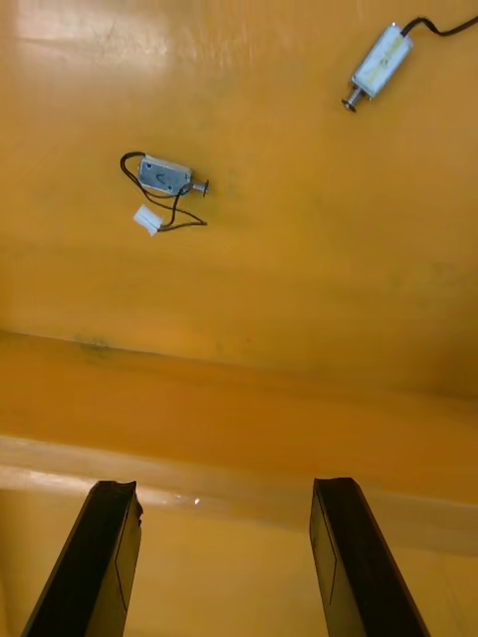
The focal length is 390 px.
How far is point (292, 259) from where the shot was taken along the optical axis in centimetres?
18.0

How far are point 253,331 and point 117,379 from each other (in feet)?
0.231

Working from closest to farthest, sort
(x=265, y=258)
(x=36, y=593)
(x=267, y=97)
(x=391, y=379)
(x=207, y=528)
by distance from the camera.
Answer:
(x=267, y=97)
(x=265, y=258)
(x=391, y=379)
(x=207, y=528)
(x=36, y=593)

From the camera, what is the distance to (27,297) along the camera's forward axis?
196mm

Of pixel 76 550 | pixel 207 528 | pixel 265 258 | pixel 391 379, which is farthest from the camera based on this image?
pixel 207 528

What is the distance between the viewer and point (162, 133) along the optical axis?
6.31 inches

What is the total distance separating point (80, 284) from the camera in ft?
0.628

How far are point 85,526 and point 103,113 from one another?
14.8 cm

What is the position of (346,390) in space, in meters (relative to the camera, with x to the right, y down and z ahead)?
(0.060, 0.042, 0.202)

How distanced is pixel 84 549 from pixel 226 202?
135mm

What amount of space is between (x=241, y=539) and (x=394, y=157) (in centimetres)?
24.9

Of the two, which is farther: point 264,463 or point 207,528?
point 207,528

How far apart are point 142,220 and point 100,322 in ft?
0.194

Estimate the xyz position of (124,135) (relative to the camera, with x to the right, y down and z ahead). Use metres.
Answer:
(-0.043, -0.072, 0.161)

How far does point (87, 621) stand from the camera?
0.215ft

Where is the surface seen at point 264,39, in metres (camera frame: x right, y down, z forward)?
(0.013, -0.100, 0.144)

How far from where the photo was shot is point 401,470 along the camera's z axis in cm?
15.9

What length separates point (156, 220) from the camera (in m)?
0.176

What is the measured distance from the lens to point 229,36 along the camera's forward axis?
144 millimetres

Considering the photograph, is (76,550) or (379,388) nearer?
(76,550)

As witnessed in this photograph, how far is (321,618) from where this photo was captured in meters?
0.296

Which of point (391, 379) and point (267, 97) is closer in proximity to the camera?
point (267, 97)

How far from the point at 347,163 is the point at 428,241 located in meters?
0.051
